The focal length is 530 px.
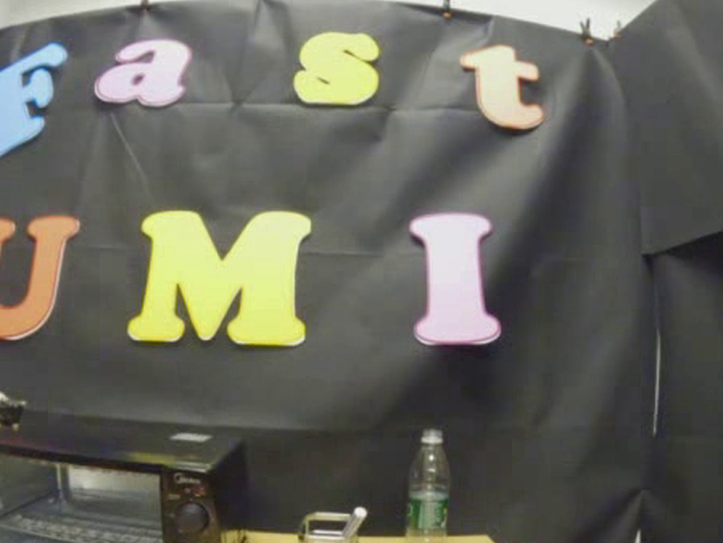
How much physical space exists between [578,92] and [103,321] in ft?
4.177

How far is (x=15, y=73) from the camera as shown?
1.111 m

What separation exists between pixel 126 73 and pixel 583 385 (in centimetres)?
135.0

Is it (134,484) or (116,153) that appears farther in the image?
(116,153)

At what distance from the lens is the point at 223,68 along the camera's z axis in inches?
46.22

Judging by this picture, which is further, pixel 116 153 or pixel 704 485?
pixel 116 153

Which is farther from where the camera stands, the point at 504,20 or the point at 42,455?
the point at 504,20

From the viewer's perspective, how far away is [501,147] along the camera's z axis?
113.7 centimetres

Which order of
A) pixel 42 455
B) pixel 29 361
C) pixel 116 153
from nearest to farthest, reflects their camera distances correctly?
pixel 42 455 → pixel 29 361 → pixel 116 153

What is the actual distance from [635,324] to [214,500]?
92.6 cm

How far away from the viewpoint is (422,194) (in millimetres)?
1094

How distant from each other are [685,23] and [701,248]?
0.649 meters

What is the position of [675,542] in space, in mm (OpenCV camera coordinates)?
(648, 583, 764)

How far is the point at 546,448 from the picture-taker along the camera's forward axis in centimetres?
93.5

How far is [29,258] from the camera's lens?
0.970 m

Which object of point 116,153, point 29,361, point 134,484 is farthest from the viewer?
point 116,153

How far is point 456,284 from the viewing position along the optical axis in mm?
1030

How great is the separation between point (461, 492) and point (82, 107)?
51.79 inches

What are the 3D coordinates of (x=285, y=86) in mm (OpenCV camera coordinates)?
(-177, -514, 1170)

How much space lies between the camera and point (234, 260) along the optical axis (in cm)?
103.3

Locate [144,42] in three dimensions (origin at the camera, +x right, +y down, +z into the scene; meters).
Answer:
(-0.560, -0.717, 1.166)

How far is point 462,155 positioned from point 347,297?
452 millimetres

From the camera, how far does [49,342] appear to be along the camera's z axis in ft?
3.029
